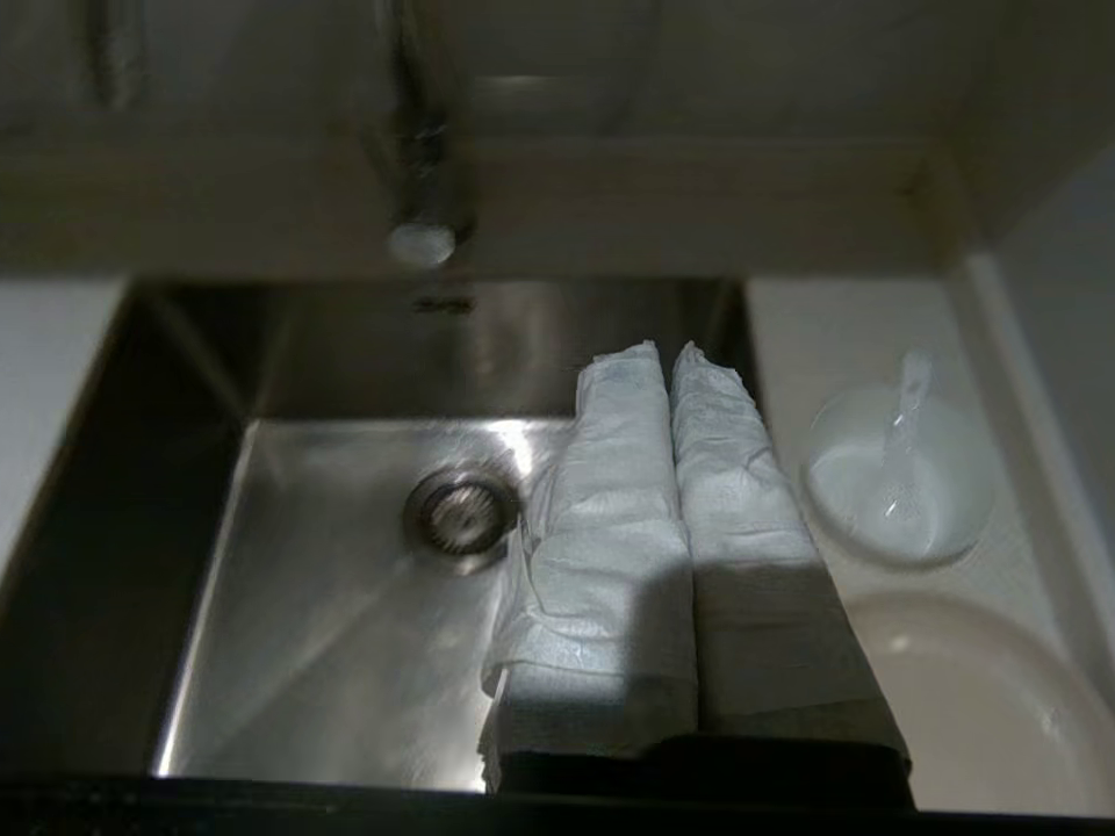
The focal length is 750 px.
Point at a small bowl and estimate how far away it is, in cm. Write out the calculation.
Location: (847, 433)
Endpoints: (805, 458), (994, 497)
Span in the image = √((994 - 805)² + (497 - 458)²) = 193 px
Physical span ≈ 12.4 cm
Depth = focal length × physical span / span in the image = 750 × 12.4 / 193 = 48.2 cm
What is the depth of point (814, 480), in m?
0.500
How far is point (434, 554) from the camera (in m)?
0.719
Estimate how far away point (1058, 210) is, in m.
0.488
